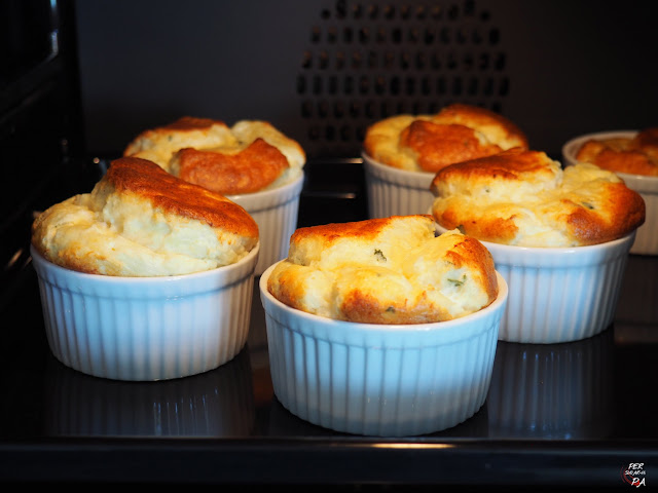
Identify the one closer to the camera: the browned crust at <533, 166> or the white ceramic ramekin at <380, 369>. The white ceramic ramekin.
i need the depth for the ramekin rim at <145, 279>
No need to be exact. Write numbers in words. Fifty-four centimetres.
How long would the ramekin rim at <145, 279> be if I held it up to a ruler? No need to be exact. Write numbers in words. Nine centimetres.
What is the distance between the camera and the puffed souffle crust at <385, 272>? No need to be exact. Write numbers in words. Fifty-one centimetres.
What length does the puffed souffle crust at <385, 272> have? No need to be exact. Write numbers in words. Eight centimetres.
